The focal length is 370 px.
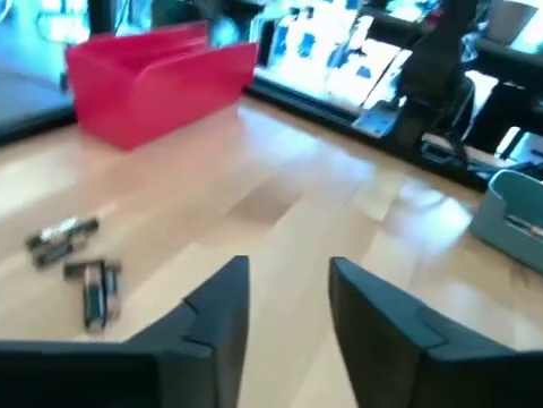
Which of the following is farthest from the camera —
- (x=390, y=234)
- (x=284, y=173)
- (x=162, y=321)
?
(x=284, y=173)

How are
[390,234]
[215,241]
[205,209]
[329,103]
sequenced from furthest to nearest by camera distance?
[329,103], [390,234], [205,209], [215,241]

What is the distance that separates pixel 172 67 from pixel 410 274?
1.117 ft

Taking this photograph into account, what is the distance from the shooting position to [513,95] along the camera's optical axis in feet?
2.690

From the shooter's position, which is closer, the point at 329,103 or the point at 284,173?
the point at 284,173

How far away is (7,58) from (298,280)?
3.295m

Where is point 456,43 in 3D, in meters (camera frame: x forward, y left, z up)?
(0.485, -0.235, 0.205)

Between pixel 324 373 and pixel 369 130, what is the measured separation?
42.7 cm

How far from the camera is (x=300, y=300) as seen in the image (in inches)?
12.15

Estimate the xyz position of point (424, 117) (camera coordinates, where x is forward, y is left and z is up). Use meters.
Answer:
(0.556, -0.224, 0.127)

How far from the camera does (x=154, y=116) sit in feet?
1.423

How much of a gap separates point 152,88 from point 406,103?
0.376m

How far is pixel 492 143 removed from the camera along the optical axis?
87.9cm

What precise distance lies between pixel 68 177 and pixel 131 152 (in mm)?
85

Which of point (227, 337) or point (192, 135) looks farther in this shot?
point (192, 135)

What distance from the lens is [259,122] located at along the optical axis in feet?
1.897

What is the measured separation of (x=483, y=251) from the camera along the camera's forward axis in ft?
1.417

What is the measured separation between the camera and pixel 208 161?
1.489ft

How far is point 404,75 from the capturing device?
536 millimetres

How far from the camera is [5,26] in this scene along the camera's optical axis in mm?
3142

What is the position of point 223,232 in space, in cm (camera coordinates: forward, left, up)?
(35.5, 4.7, -2.8)

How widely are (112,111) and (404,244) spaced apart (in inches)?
13.95

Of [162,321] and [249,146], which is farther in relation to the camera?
[249,146]
